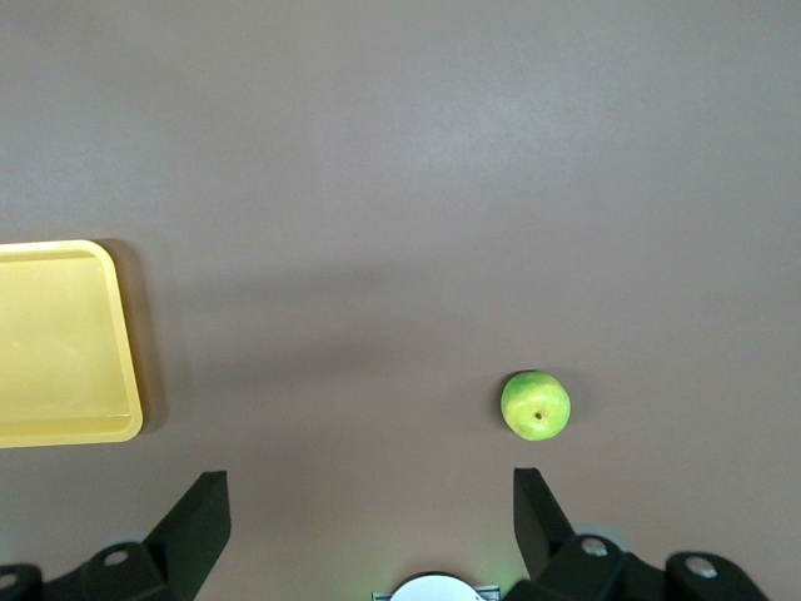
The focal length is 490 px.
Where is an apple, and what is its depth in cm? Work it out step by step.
Location: (535, 403)
Endpoints: (501, 405), (570, 405)
Apparent span = 570 - 501 = 69 px
True span ≈ 8.0 cm
Distance = focal length · true span / apparent span = 490 · 8.0 / 69 = 56.8 cm
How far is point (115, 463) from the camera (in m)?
0.671
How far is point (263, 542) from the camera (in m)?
0.695
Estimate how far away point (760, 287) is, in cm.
59.8
